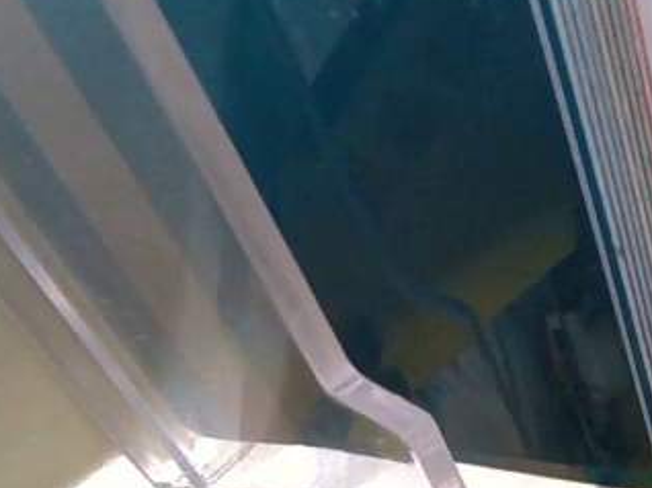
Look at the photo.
The distance between the lens and the dark blue card located at (x=376, y=111) is 5.3 centimeters.
From the viewpoint of this photo, the spot at (x=253, y=482) is 9.9 centimeters away.
From the viewpoint of this photo, the spot at (x=427, y=117) is 5.2 centimeters away.
From the lens, the spot at (x=560, y=380) is about 6.2 centimeters away.
distance from the spot at (x=427, y=117) to the spot at (x=458, y=189) is roughly 0.6 centimeters
As the crow flies, the spot at (x=253, y=482) to the dark blue card located at (x=376, y=111) is 6.0 centimeters.
